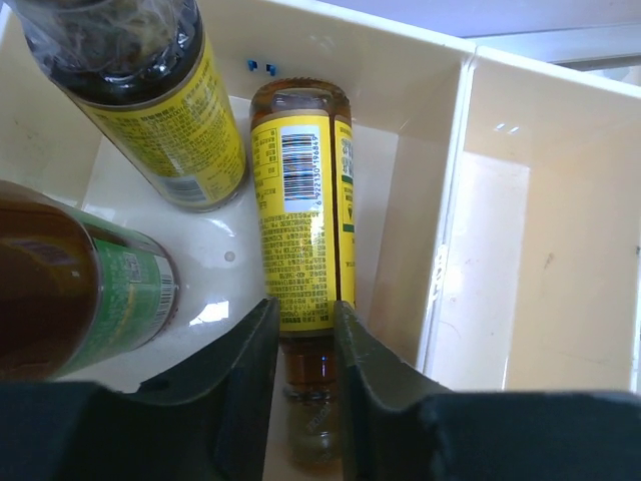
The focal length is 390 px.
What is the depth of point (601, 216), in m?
0.156
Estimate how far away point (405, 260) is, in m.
0.155
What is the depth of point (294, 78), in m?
0.152
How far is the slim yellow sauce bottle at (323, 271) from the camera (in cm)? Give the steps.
Real span ≈ 3.5 cm
Endpoints: (266, 274), (355, 270)
Span in the image = sqrt((355 - 266)^2 + (274 - 270)^2) = 89 px
Distance from the camera = focal length * real span / span in the image = 390 * 3.5 / 89 = 15.3 cm
